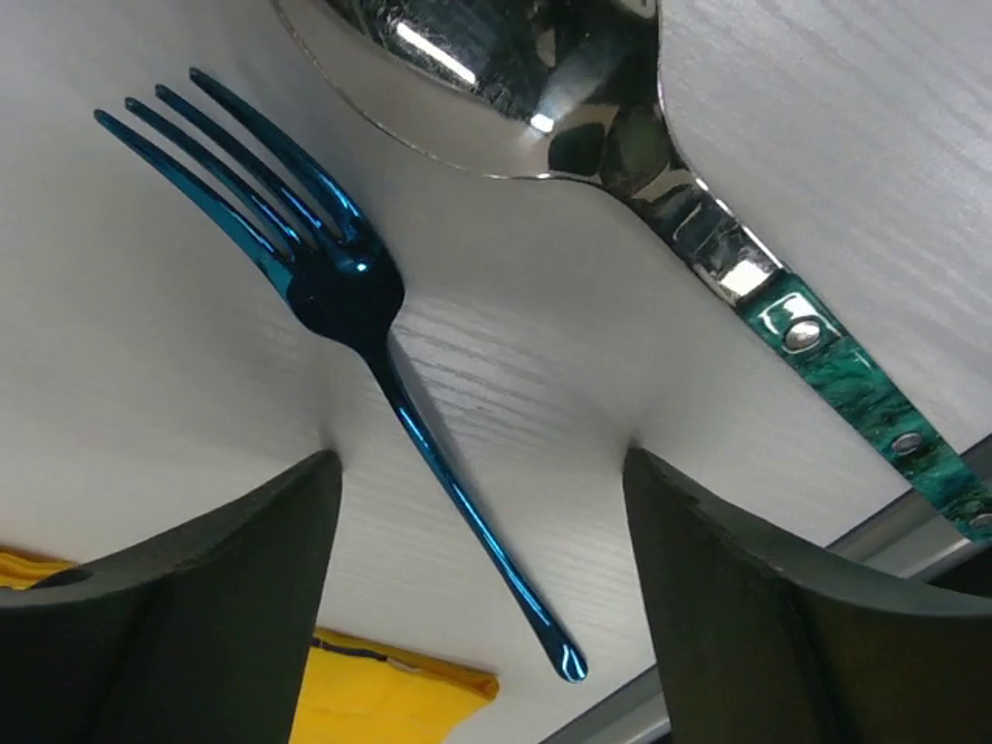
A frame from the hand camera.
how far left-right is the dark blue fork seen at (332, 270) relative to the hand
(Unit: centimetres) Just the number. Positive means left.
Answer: +2.7
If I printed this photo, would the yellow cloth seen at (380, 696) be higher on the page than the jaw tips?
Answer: no
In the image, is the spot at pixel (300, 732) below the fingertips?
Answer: yes
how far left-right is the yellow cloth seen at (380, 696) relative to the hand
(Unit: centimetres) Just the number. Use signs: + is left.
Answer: +3.8
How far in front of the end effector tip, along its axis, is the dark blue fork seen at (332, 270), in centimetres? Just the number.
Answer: 0.9
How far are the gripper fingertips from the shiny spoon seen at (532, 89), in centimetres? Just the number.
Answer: 8.6
